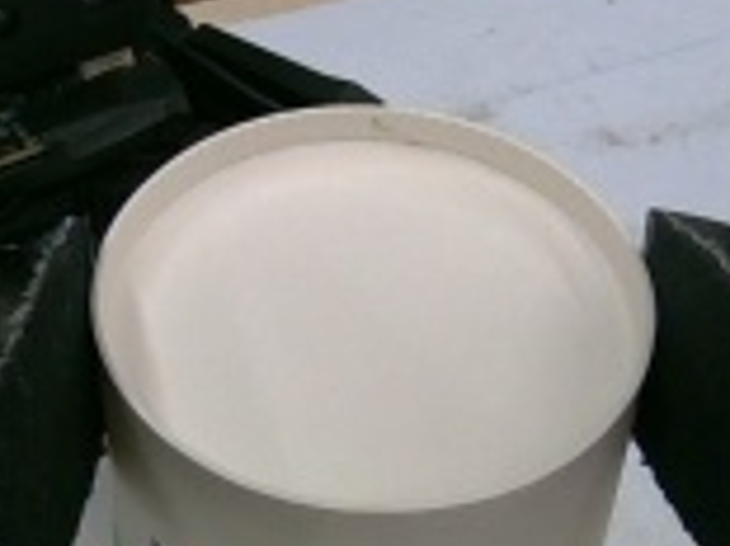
how about the spot at x=704, y=143, is it farther than 30 centimetres from the camera
Return JSON. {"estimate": true}
The spot at x=21, y=501: less than 20 centimetres from camera? Return JSON. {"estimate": true}
Find the real distance, not the image one, between the spot at x=619, y=16 and the spot at x=21, y=501. Answer in centimeters. Return JSON. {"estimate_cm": 49.0}
Range to the spot at x=529, y=237? Answer in centimeters. Return JSON. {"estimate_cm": 9.9}
What's the distance to the spot at x=284, y=204 from the camera position? Answer in centimeters. Return JSON. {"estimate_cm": 9.9}
How far are the spot at x=284, y=204 and the spot at x=539, y=487 from each other? Answer in centimeters. Return JSON. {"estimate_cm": 3.6}
the depth at the spot at x=360, y=383? Answer in centimeters. Return JSON. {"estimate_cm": 8.6}
depth check: the spot at x=539, y=487 beyond the spot at x=619, y=16? Return JSON. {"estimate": false}
